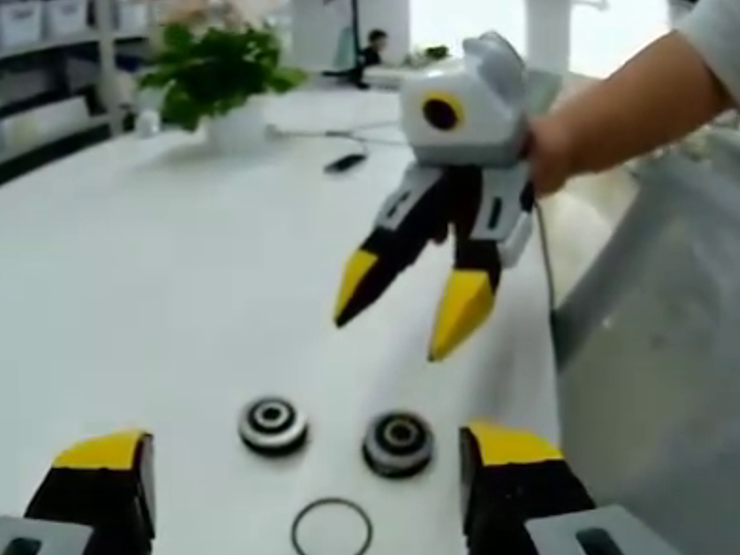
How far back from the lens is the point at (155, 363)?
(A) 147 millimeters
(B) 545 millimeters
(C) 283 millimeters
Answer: (C) 283 millimeters
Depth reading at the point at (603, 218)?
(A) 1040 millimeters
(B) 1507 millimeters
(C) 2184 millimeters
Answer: (C) 2184 millimeters
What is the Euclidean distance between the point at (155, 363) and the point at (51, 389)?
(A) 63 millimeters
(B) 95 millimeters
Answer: (B) 95 millimeters
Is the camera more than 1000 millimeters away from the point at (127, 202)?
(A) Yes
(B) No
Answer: (B) No
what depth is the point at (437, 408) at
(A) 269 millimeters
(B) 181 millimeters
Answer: (A) 269 millimeters
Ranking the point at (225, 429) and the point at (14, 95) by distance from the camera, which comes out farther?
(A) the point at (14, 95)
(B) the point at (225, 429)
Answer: (A) the point at (14, 95)
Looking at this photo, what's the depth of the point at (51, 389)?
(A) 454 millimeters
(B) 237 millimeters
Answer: (B) 237 millimeters
